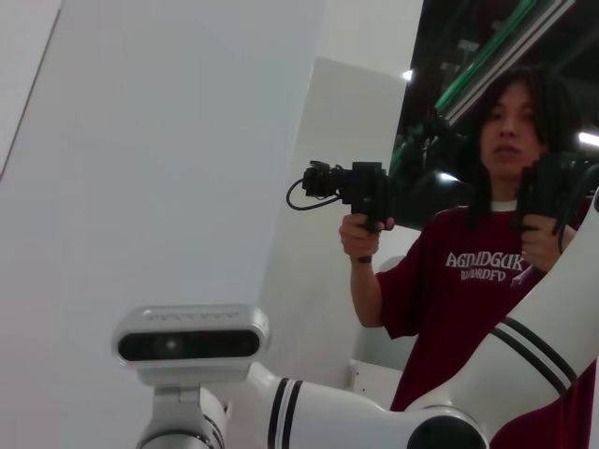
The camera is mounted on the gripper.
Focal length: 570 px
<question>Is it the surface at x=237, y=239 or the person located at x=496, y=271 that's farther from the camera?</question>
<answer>The person located at x=496, y=271.</answer>
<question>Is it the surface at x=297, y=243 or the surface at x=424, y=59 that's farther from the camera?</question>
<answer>The surface at x=424, y=59.</answer>
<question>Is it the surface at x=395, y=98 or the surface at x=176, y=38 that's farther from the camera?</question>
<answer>The surface at x=395, y=98.</answer>
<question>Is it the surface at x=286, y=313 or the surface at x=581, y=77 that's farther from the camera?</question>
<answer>The surface at x=581, y=77.</answer>
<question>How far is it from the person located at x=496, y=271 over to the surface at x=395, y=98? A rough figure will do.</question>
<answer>Looks like 1.2 m.</answer>
